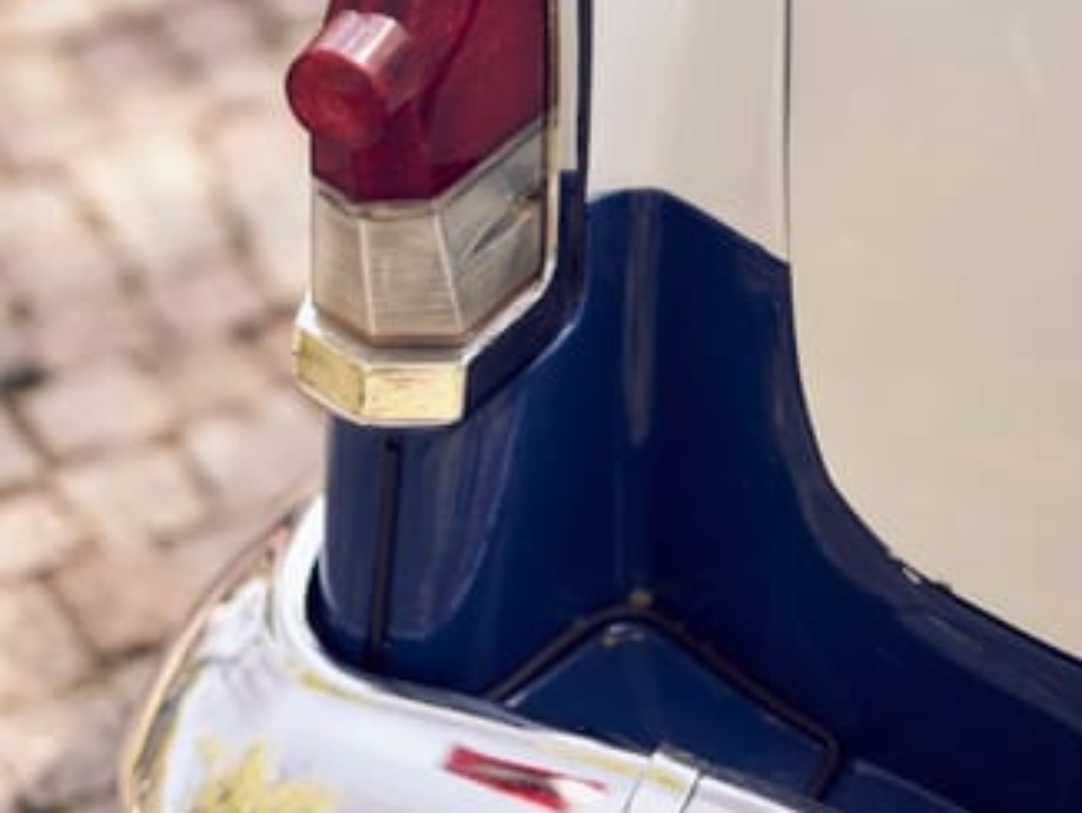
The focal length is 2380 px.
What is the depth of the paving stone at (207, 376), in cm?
309.2
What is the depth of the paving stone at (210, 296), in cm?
321.1
